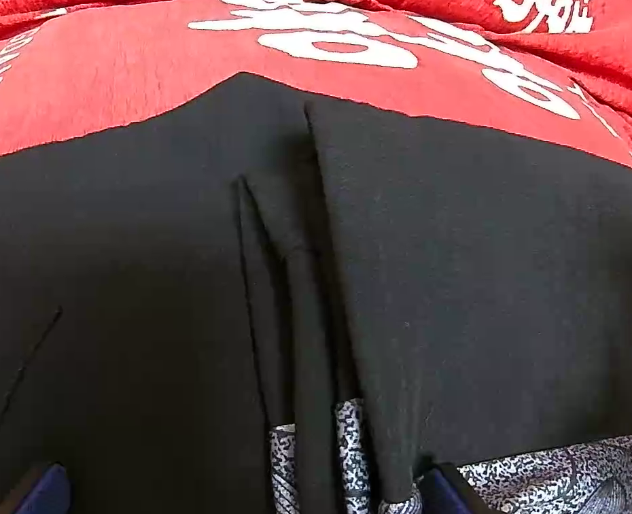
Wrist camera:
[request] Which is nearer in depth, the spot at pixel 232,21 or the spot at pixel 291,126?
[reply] spot at pixel 291,126
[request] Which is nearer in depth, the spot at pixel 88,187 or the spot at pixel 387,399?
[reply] spot at pixel 387,399
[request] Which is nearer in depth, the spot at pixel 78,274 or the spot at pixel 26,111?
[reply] spot at pixel 78,274
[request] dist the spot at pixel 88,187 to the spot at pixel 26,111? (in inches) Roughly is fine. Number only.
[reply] 5
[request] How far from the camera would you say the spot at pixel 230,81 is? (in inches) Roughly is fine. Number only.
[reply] 6
